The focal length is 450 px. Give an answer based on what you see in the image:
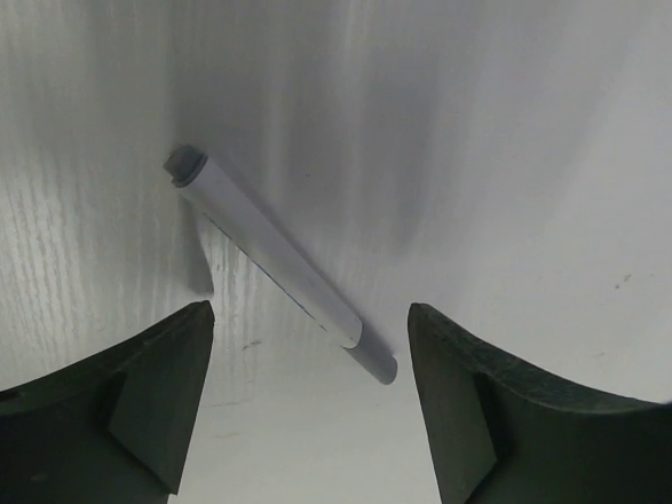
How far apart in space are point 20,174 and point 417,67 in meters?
0.112

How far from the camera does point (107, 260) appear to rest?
137mm

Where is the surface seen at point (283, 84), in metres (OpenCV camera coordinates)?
(-0.014, -0.045, 0.121)

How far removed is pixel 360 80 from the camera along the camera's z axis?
12.5 cm

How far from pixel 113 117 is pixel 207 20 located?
0.115 ft

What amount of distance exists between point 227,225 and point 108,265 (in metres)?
0.041

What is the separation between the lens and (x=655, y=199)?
171 millimetres

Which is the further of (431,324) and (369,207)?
(369,207)

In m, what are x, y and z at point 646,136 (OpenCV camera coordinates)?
(0.106, -0.039, 0.155)

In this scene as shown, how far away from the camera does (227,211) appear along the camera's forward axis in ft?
0.431

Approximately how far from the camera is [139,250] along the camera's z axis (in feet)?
0.452

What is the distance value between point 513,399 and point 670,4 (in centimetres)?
13.2

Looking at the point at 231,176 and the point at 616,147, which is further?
the point at 616,147

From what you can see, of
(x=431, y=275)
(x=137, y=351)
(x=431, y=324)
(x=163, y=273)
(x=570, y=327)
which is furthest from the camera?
(x=570, y=327)

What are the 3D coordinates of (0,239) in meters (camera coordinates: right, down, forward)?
(-0.097, -0.003, 0.127)

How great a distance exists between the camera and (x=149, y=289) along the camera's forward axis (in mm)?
146

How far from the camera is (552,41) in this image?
0.428 ft

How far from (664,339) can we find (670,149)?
110mm

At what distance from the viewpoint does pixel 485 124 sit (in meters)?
0.140

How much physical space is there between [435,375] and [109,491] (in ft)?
0.253

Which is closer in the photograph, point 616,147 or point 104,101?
point 104,101

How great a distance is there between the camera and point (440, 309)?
17.8 cm

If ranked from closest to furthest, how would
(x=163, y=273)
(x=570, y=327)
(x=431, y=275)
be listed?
(x=163, y=273) < (x=431, y=275) < (x=570, y=327)
